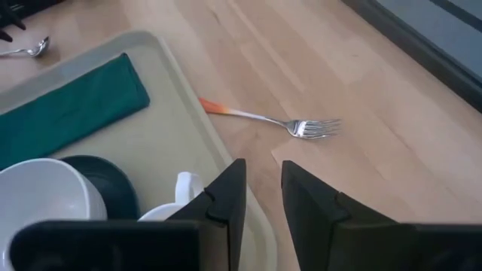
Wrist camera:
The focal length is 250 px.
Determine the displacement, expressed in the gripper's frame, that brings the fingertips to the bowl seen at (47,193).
23.6 cm to the left, 10.6 cm down and 14.4 cm forward.

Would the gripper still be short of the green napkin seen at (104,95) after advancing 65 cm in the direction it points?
No.

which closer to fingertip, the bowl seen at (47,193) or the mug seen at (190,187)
The mug.

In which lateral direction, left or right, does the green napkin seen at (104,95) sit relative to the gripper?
Left.

